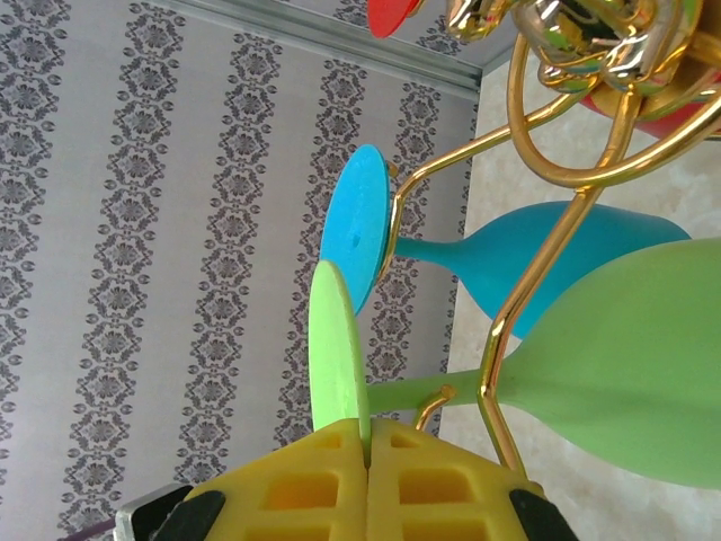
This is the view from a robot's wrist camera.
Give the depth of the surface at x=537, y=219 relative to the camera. 20.3 centimeters.
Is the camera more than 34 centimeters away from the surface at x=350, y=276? No.
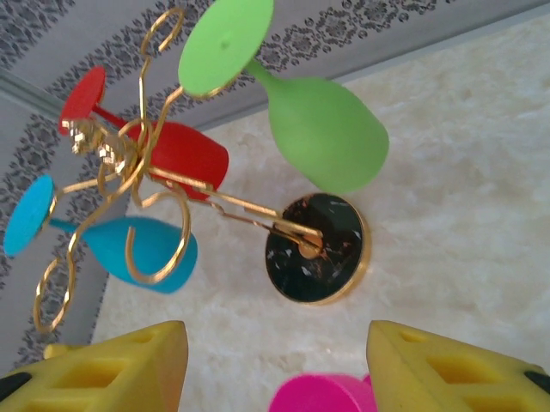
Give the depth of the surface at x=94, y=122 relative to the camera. 23.4 centimeters.
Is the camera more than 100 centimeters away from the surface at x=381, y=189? No.
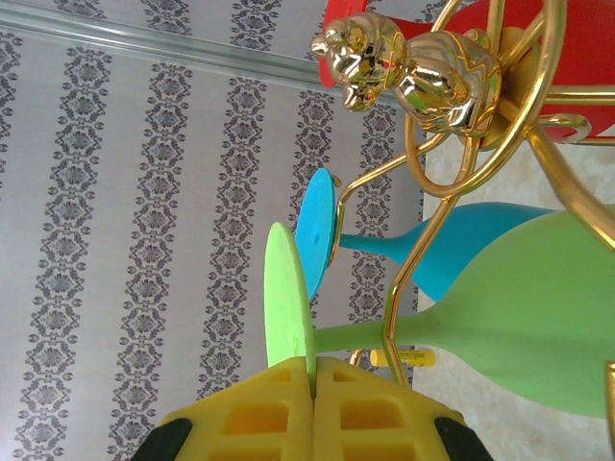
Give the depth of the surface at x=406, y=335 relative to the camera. 12.1 centimeters.
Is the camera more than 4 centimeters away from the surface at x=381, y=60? Yes.
